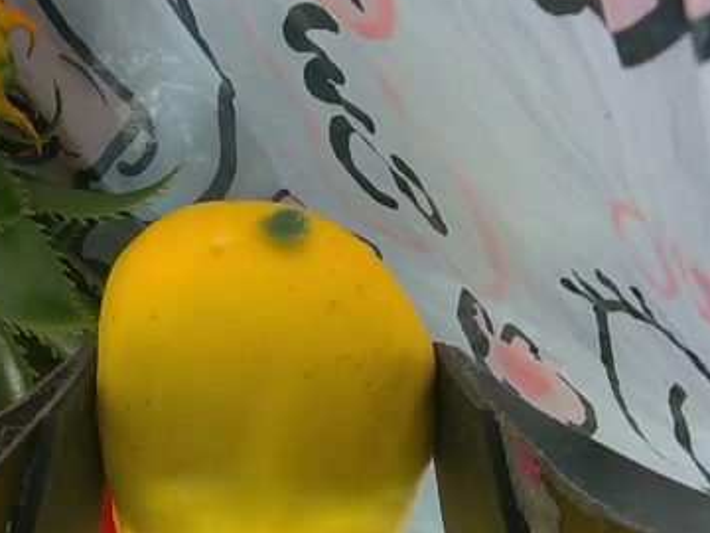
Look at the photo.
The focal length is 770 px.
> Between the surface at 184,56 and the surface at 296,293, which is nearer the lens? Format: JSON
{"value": "surface at 296,293"}
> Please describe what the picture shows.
A gripper holds a smooth yellow object with a small green spot above a pale surface printed with black and pink designs, with spiky green leaves at the left.
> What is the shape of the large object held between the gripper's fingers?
Rounded, roughly oval
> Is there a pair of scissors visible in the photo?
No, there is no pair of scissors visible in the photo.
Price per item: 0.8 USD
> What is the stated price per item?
The stated price per item is 0.8 USD.
